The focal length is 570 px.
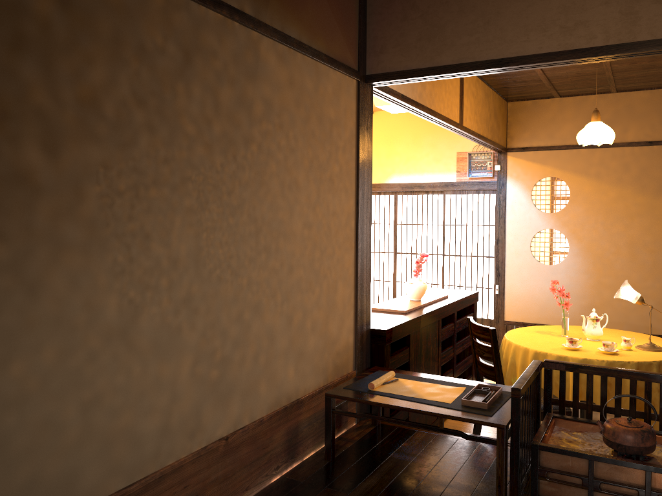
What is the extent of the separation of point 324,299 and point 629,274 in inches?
179

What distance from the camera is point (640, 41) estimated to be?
2689 mm

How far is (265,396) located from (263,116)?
1.25 meters

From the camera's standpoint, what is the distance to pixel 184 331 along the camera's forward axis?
2110 millimetres

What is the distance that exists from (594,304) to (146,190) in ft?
18.9

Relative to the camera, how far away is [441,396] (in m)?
2.78

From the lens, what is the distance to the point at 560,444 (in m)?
2.43

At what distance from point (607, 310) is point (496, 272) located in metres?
1.25

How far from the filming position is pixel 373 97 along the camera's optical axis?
5.57 m

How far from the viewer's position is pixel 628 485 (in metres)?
2.16

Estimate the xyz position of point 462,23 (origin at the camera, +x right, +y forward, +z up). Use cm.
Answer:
(71, 310, 113)

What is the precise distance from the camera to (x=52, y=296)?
1.64 m

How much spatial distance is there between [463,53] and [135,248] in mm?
2085

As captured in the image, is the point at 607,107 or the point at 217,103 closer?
the point at 217,103

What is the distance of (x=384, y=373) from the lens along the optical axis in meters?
3.19

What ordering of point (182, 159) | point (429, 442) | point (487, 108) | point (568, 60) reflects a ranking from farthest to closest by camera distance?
point (487, 108)
point (429, 442)
point (568, 60)
point (182, 159)

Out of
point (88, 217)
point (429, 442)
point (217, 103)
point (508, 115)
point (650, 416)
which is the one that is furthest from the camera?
point (508, 115)

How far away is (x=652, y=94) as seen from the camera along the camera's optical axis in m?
6.05

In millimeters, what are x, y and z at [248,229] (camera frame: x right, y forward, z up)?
(-351, 2438, 8)

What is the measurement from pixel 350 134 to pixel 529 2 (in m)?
1.14

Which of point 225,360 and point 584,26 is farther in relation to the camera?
point 584,26

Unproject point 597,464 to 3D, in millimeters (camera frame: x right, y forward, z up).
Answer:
(1035, 2230, -909)

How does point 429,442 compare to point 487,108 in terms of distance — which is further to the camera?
point 487,108
